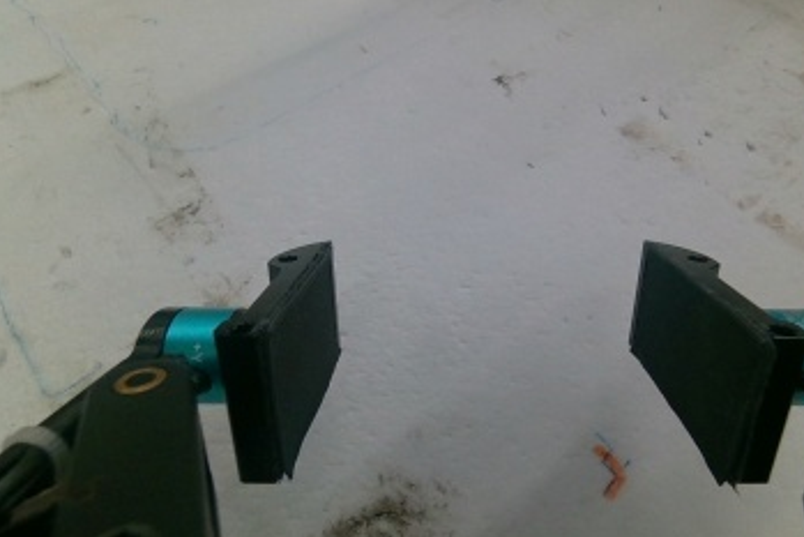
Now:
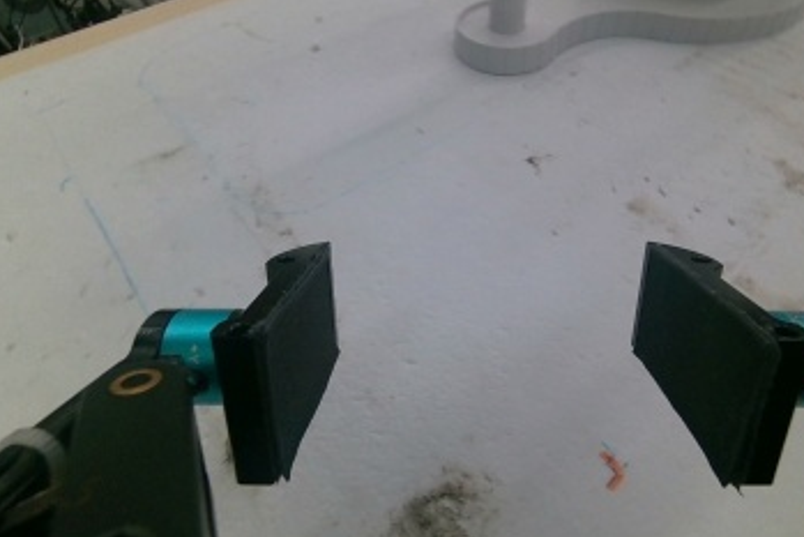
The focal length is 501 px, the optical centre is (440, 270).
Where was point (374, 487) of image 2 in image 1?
[283, 507]
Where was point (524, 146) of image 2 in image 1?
[491, 63]
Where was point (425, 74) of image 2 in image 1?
out of view
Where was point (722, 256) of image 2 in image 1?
[741, 189]
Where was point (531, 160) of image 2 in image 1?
[499, 79]
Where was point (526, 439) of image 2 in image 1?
[494, 432]
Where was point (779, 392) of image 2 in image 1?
on the gripper
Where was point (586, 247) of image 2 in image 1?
[570, 182]
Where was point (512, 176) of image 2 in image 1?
[477, 98]
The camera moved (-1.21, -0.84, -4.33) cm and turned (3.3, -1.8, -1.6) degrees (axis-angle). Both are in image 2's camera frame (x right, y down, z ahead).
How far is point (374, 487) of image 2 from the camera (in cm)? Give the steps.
Match in image 1: (283, 507)
Lens distortion: small
Corrected for the turn = (283, 507) rotated by (-3.3, 1.8, 1.6) degrees = (289, 536)
Parallax in x = 289 − 374 = -85 px
Pixels from centre = 289 − 440 = -151 px
Depth = (focal length × move right − pixels from centre × move ahead) ÷ parallax = (501 × (-1.21) − (-151) × (-4.33)) ÷ (-85) = (-606.21 − 653.83) ÷ (-85) = -1260.04 ÷ (-85) = 14.8 cm
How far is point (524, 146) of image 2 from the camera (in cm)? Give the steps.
Match in image 1: (491, 63)
Lens distortion: small
Corrected for the turn = (491, 63) rotated by (-3.3, 1.8, 1.6) degrees = (511, 97)
Parallax in y = 97 − 146 = -49 px
Pixels from centre = 97 − 270 = -173 px
Depth = (focal length × move down − pixels from centre × move ahead) ÷ parallax = (501 × (-0.84) − (-173) × (-4.33)) ÷ (-49) = (-420.84 − 749.09) ÷ (-49) = -1169.93 ÷ (-49) = 23.9 cm
